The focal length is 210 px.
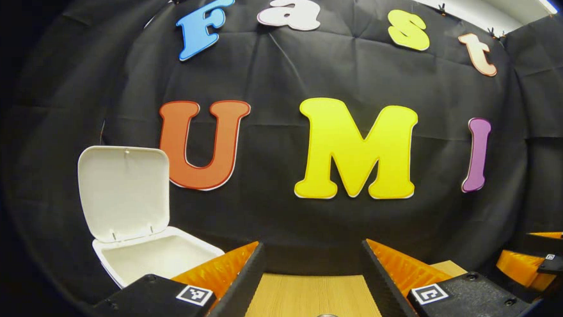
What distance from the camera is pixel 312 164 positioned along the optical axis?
0.511 meters

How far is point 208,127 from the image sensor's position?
1.863 ft

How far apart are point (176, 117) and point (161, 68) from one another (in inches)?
10.12

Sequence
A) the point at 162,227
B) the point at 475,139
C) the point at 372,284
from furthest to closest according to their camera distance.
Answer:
the point at 475,139 > the point at 162,227 > the point at 372,284

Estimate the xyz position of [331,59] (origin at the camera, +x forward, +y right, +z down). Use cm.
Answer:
(53.5, 13.6, -34.0)

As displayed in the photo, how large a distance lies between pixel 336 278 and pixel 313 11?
107.6cm

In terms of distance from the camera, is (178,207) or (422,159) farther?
(178,207)

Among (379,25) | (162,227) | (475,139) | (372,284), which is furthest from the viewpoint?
(379,25)

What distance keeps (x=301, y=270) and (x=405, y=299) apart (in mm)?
590

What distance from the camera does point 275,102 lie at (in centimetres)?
54.8

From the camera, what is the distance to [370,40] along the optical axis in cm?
52.9

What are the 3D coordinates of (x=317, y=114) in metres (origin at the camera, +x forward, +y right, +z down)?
(0.516, 0.090, -0.131)

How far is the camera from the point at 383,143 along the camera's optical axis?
48.9 centimetres

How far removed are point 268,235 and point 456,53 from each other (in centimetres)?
100.4

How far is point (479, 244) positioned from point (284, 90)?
974mm

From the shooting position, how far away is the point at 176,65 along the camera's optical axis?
598mm

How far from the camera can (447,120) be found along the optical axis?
473 millimetres

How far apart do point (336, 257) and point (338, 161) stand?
1.040ft

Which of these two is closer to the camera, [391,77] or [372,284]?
[372,284]

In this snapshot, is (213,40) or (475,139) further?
(213,40)

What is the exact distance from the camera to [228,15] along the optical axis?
1.970 feet

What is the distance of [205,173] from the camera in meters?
0.552

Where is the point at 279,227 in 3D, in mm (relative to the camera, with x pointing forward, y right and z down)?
(527, -9, 210)
